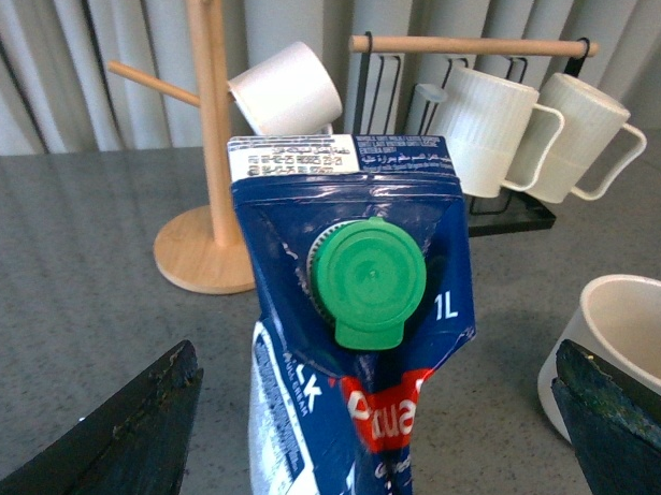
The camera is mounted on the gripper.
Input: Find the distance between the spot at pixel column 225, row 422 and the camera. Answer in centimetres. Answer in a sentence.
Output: I'd say 26.7 centimeters.
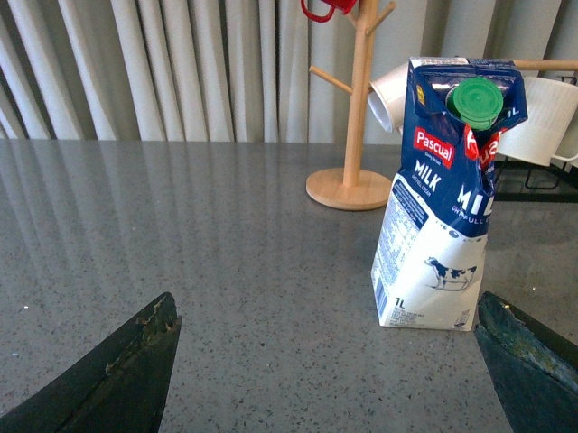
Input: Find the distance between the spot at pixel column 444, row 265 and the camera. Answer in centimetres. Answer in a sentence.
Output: I'd say 23.8 centimeters.
